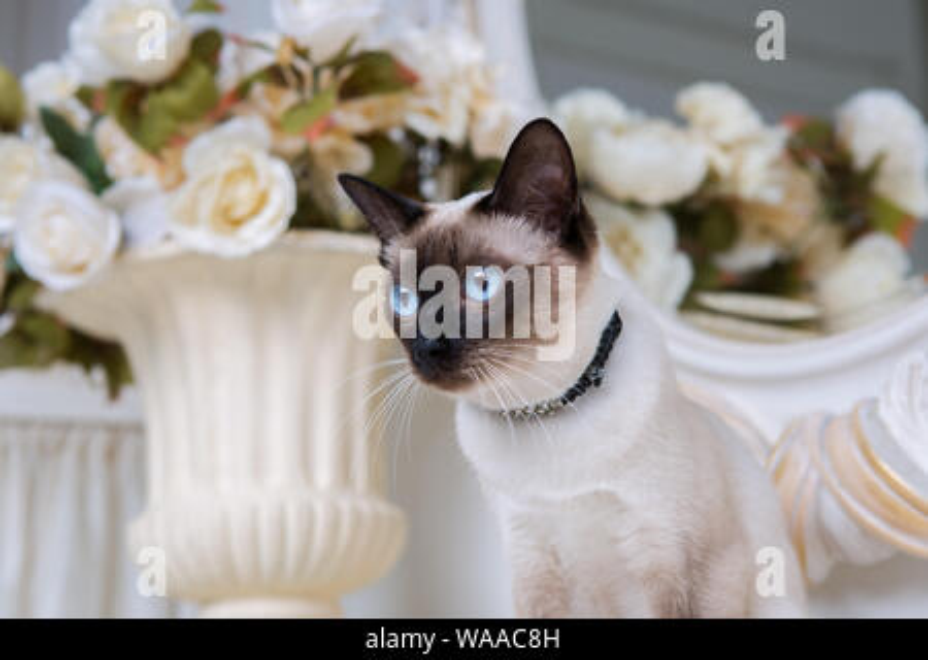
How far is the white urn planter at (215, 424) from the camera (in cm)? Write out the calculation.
Edge pixels: (290, 232), (290, 618)
True size ~ 30.2 cm
Size in pixels = 618 - 232 = 386 px
Focal length ~ 1080 px
Distance = focal length * true size / size in pixels = 1080 * 30.2 / 386 = 84.5 cm
